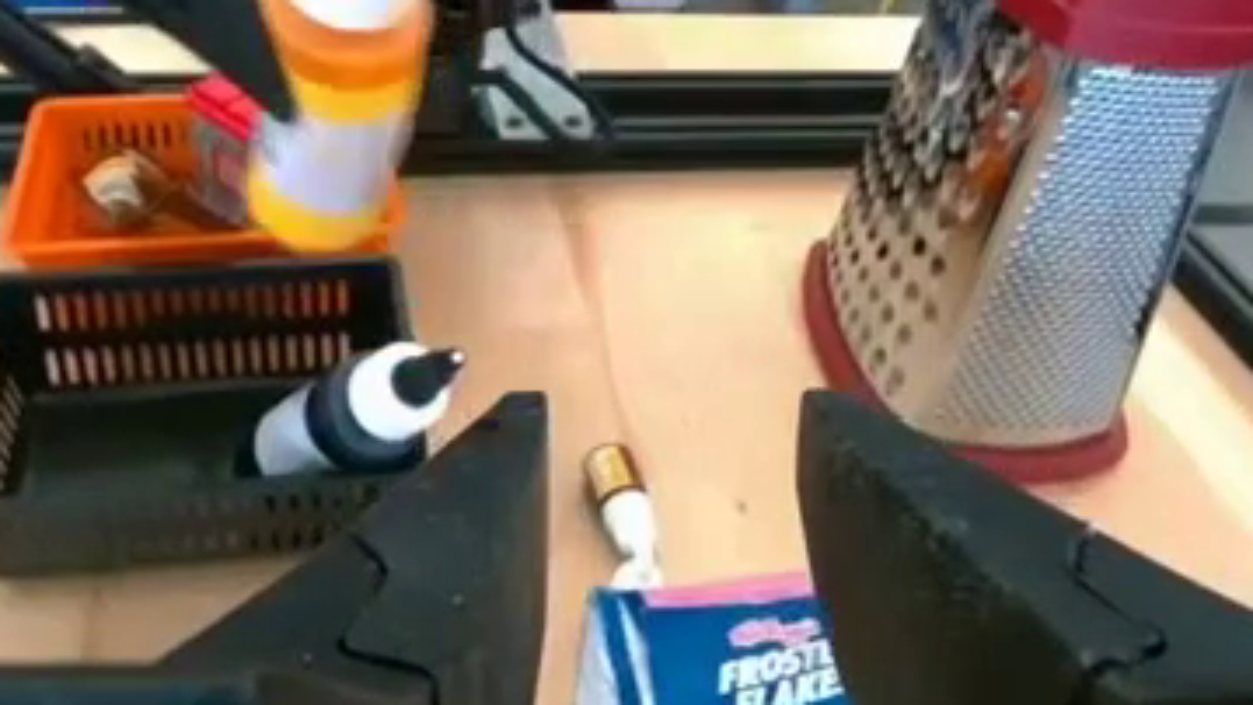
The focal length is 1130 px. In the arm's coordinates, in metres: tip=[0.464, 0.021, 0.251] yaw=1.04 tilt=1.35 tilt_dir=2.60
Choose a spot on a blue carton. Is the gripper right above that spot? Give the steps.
Blue carton: pixel (703, 654)
Going straight down, the gripper lands: below the picture
Error right in the picture ~ 0.026 m
Error up in the picture ~ 0.065 m
Picture right, in the arm's axes = (cos(yaw), sin(yaw)) = (cos(1.04), sin(1.04)) = (0.506, 0.862)
Picture up, in the arm's axes = (-sin(yaw), cos(yaw)) = (-0.862, 0.506)
Move = error right * picture right + error up * picture up = 0.026 * (0.506, 0.862) + 0.065 * (-0.862, 0.506) = (-0.043, 0.055) m
Target = tip + move = (0.464, 0.021) + (-0.043, 0.055) = (0.421, 0.076) m
Length of the move = sqrt((-0.043)**2 + 0.055**2) = 0.070 m
Lined up (within 0.02 m)? 0.070 >= 0.02, so no
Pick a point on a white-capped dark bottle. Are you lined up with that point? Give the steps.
White-capped dark bottle: pixel (354, 413)
Going straight down, the gripper lands: below the picture
Error right in the picture ~ -0.062 m
Error up in the picture ~ 0.175 m
Picture right, in the arm's axes = (cos(yaw), sin(yaw)) = (cos(1.04), sin(1.04)) = (0.506, 0.862)
Picture up, in the arm's axes = (-sin(yaw), cos(yaw)) = (-0.862, 0.506)
Move = error right * picture right + error up * picture up = -0.062 * (0.506, 0.862) + 0.175 * (-0.862, 0.506) = (-0.182, 0.035) m
Target = tip + move = (0.464, 0.021) + (-0.182, 0.035) = (0.282, 0.056) m
Length of the move = sqrt((-0.182)**2 + 0.035**2) = 0.185 m
Lined up (within 0.02 m)? 0.185 >= 0.02, so no
